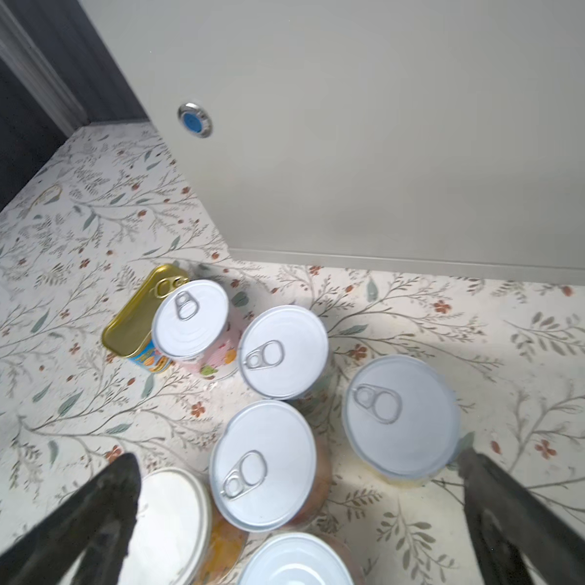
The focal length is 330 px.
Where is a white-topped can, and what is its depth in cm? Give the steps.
Position in the image: (399, 403)
Opposite edges: (364, 460), (440, 375)
Apparent size = sqrt((440 - 364)**2 + (460 - 375)**2) = 114 px
Real size ~ 7.3 cm
Distance from the camera = focal length * real size / apparent size = 330 * 7.3 / 114 = 21.1 cm
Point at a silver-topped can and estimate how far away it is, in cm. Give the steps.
Position in the image: (286, 364)
Opposite edges: (278, 306), (290, 400)
Apparent size = sqrt((290 - 278)**2 + (400 - 306)**2) = 95 px
Real size ~ 7.5 cm
Distance from the camera = focal length * real size / apparent size = 330 * 7.5 / 95 = 26.1 cm
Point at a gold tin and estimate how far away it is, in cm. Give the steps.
Position in the image: (126, 334)
Opposite edges: (130, 359), (176, 266)
Apparent size = sqrt((176 - 130)**2 + (359 - 266)**2) = 104 px
Real size ~ 9.9 cm
Distance from the camera = focal length * real size / apparent size = 330 * 9.9 / 104 = 31.4 cm
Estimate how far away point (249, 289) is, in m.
0.38
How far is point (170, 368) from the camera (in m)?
0.35
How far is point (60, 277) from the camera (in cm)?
47.1
